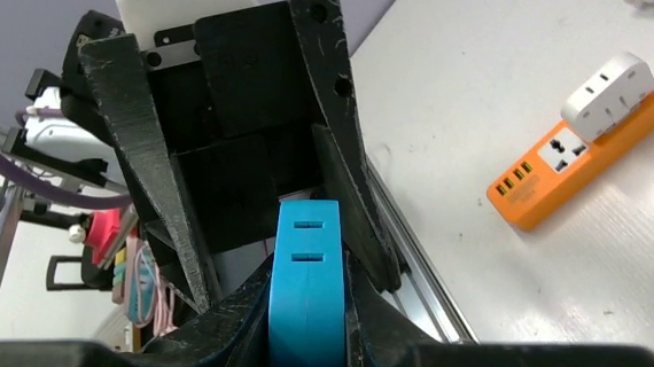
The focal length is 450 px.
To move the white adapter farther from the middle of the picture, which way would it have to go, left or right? Right
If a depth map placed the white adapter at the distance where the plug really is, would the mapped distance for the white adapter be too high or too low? Too low
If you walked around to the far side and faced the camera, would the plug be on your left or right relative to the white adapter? Right
